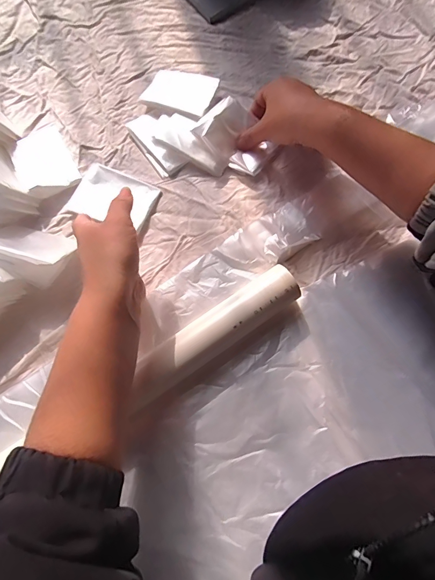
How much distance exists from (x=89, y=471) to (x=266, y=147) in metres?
0.37

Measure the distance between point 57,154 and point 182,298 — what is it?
0.24m

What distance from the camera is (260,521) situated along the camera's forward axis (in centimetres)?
31.7

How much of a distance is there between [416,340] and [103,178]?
379 millimetres

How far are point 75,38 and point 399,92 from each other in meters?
0.43

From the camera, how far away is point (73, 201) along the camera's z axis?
41.0 centimetres

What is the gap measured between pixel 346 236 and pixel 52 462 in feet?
1.14

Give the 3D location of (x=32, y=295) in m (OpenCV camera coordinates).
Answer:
(-0.200, 0.006, 0.385)

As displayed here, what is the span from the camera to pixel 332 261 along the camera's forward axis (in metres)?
0.39

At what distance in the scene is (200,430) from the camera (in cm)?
33.5

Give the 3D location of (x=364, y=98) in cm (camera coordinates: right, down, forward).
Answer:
(18.2, -23.7, 43.9)

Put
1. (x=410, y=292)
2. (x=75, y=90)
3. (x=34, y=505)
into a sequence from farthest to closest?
(x=75, y=90)
(x=410, y=292)
(x=34, y=505)

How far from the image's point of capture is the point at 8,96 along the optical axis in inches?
17.91

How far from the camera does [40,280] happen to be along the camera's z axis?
35.7 cm

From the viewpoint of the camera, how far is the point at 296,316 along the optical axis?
362mm

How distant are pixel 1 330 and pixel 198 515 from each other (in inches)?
10.74

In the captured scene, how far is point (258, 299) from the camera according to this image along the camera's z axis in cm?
33.2

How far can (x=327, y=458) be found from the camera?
0.33 m

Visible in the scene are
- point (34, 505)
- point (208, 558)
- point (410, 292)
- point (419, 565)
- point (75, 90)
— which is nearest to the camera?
point (419, 565)

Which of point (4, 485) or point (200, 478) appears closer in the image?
point (4, 485)

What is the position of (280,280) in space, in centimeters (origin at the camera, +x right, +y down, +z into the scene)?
(6.0, -0.9, 33.6)

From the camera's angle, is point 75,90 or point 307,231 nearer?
point 307,231

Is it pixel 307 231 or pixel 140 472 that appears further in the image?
pixel 307 231
